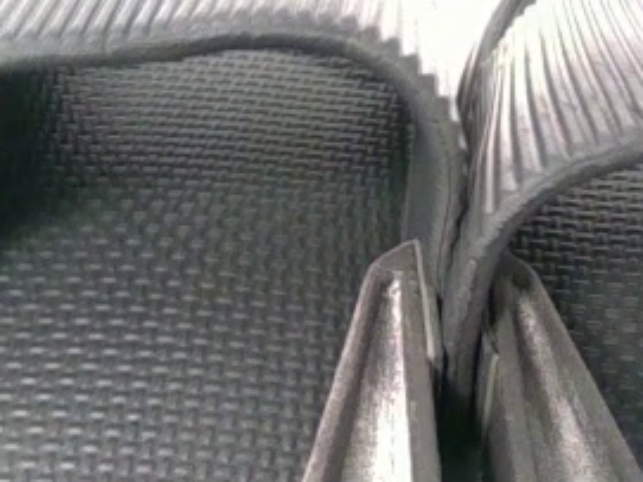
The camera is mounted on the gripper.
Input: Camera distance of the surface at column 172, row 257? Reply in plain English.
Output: Maybe 15 centimetres.
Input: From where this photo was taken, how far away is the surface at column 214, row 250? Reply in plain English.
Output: Maybe 15 centimetres.
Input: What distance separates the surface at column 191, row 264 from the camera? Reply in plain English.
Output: Around 15 centimetres.
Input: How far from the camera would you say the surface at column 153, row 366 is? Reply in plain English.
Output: I'd estimate 15 centimetres.
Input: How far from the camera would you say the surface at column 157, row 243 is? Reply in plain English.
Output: It's roughly 16 centimetres from the lens.
